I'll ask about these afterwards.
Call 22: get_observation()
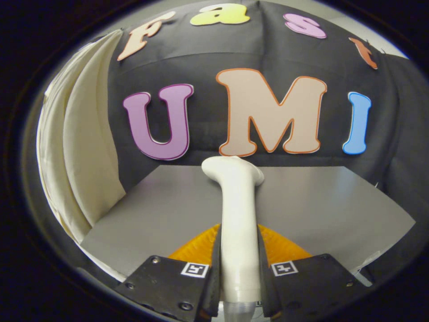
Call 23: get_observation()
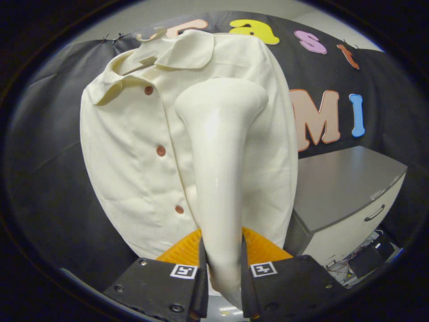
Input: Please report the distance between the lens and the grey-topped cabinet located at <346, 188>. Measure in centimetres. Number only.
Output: 24.4
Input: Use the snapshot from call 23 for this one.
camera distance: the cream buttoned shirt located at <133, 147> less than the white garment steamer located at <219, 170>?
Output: no
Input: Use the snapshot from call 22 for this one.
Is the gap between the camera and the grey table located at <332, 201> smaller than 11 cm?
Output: no
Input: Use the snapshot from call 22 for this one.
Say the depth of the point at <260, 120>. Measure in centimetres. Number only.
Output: 41.4
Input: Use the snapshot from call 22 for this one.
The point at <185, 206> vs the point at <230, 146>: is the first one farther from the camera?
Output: no
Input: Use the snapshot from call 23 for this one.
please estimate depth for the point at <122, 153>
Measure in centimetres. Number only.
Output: 19.9
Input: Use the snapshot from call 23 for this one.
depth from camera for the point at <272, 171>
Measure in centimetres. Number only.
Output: 18.8
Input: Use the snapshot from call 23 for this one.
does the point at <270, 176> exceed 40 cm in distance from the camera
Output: no
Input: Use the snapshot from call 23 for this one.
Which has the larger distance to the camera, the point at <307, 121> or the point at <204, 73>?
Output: point at <307, 121>
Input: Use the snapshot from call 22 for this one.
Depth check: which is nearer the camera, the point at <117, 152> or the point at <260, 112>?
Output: point at <260, 112>
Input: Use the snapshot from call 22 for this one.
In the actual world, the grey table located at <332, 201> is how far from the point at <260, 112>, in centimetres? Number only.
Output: 33.9
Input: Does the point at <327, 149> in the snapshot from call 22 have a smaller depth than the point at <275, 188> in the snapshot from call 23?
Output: no
